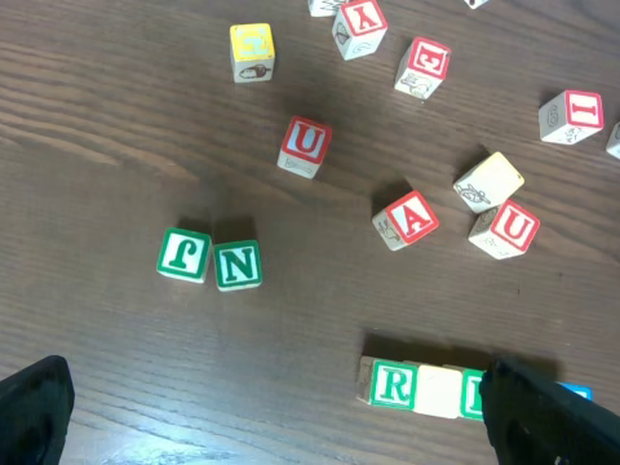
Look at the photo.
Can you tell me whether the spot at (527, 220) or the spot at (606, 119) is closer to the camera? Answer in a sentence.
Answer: The closer one is the spot at (527, 220).
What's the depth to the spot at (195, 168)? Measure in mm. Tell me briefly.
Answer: Roughly 309 mm from the viewpoint.
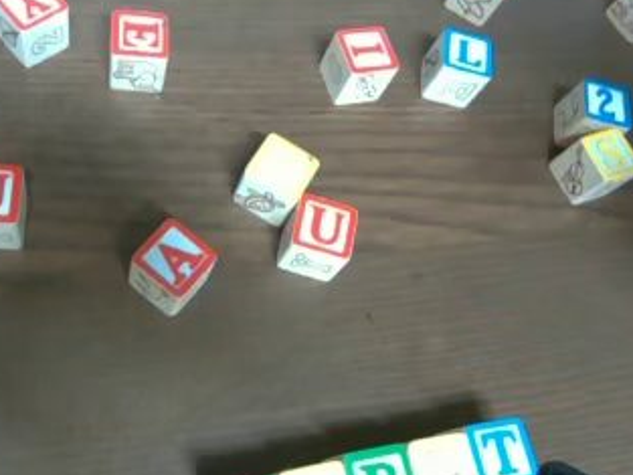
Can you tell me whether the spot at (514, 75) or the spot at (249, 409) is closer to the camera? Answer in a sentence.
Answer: The closer one is the spot at (249, 409).
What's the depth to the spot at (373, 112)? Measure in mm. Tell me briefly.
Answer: Roughly 406 mm from the viewpoint.
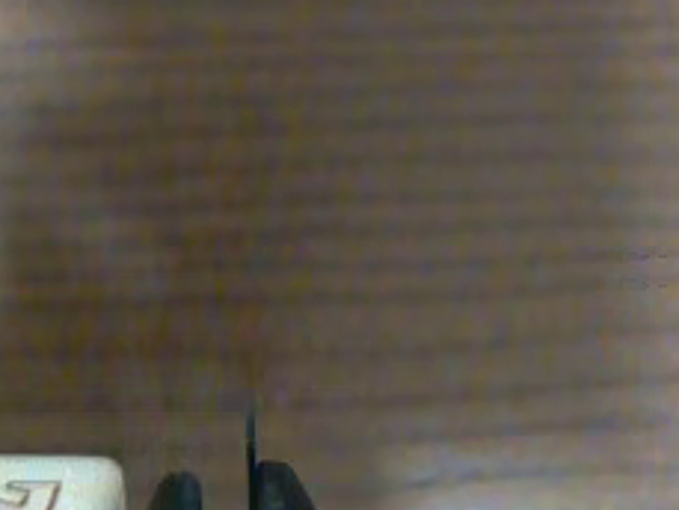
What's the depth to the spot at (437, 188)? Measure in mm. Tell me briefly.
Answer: Roughly 109 mm from the viewpoint.
